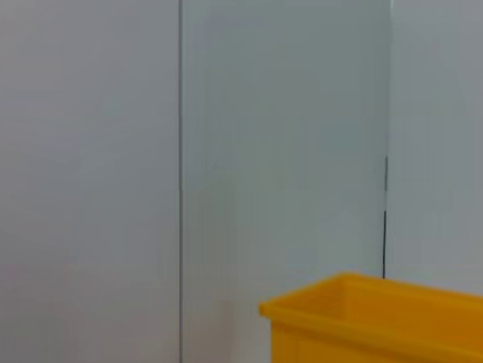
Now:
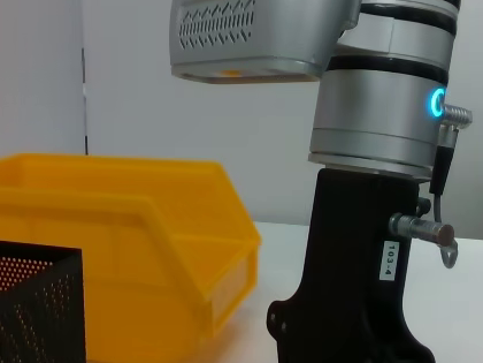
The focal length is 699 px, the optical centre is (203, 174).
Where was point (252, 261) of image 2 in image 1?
out of view
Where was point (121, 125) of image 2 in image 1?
[419, 233]
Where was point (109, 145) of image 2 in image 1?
[406, 252]
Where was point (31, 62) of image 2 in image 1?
[342, 176]
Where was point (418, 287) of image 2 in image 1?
out of view
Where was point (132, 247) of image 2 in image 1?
out of view
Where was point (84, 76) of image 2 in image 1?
[385, 184]
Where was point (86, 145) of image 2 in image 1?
[382, 250]
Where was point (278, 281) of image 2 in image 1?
out of view
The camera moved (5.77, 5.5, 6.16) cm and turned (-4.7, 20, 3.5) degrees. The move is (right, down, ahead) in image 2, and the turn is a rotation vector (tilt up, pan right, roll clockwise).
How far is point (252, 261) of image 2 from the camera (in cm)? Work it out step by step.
Match in image 1: out of view, so can't triangulate
Depth ≈ 53.2 cm
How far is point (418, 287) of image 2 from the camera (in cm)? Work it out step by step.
Match in image 1: out of view, so can't triangulate
Depth ≈ 61.8 cm
